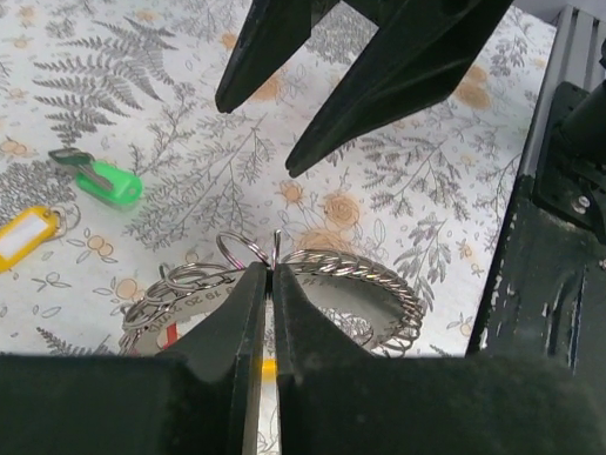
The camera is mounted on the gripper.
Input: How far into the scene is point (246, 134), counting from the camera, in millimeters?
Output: 349mm
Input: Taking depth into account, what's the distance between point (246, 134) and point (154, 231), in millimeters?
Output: 110mm
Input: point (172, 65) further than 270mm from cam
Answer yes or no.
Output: Yes
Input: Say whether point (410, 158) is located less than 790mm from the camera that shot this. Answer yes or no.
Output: Yes
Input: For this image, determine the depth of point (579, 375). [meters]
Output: 0.305m
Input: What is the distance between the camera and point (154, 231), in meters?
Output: 0.284m
